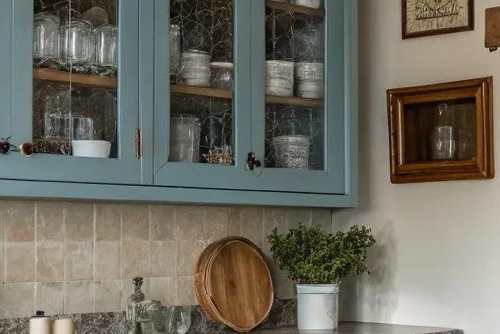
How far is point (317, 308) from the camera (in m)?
3.973
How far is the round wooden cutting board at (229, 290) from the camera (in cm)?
390.6
